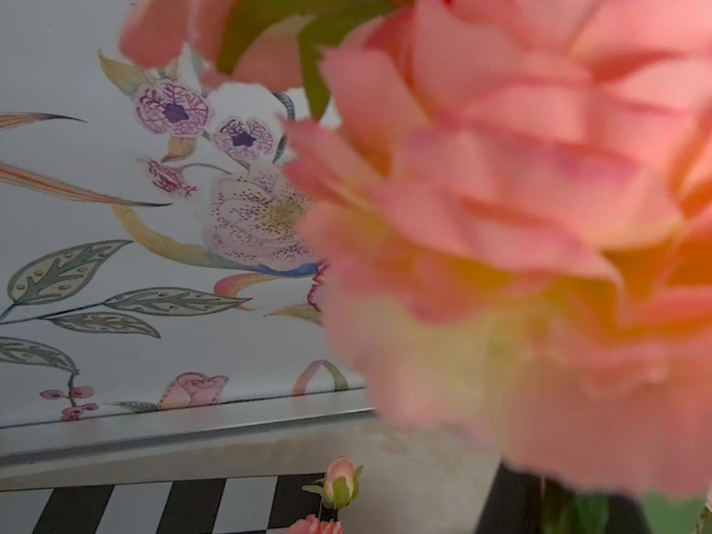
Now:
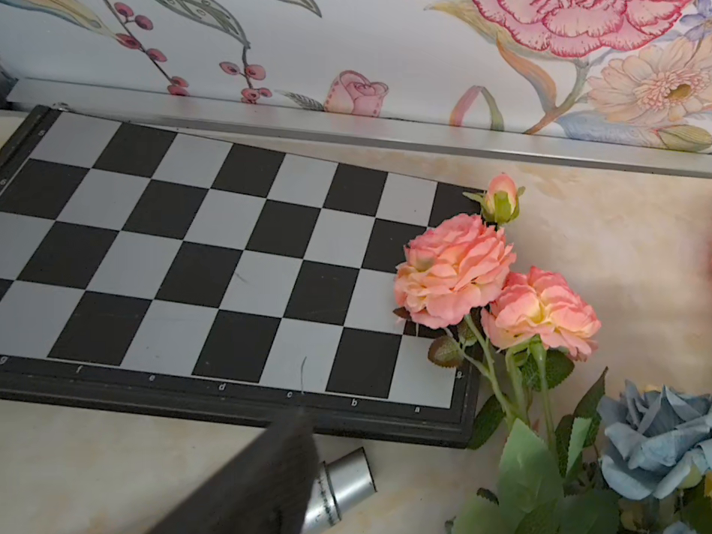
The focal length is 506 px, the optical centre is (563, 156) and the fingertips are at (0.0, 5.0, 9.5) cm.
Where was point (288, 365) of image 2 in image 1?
out of view
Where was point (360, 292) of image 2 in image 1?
out of view
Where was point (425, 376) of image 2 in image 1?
out of view
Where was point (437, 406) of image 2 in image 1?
out of view
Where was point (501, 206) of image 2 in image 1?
[340, 492]
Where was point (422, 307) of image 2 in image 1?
out of view
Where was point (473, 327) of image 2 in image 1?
out of view
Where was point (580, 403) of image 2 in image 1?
out of view
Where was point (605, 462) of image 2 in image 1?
out of view
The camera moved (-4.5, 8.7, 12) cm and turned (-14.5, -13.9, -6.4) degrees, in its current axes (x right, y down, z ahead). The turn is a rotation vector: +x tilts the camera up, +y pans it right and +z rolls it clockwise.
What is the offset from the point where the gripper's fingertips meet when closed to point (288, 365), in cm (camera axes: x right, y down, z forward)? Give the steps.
Match in image 1: out of view, so can't triangulate
Depth: about 29.2 cm
Right of the camera: about -15.9 cm
Down from the camera: about 11.3 cm
Offset = (right, down, depth) - fingertips = (-15.9, 11.3, 29.2) - (0.0, 5.0, 9.5) = (-15.9, 6.3, 19.7) cm
Between the fingers? no
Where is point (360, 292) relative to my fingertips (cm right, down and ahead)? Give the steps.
Match in image 1: out of view, so can't triangulate
Depth: about 32.3 cm
Right of the camera: about -13.0 cm
Down from the camera: about 8.1 cm
Offset = (right, down, depth) - fingertips = (-13.0, 8.1, 32.3) - (0.0, 5.0, 9.5) = (-13.0, 3.1, 22.8) cm
Between the fingers? no
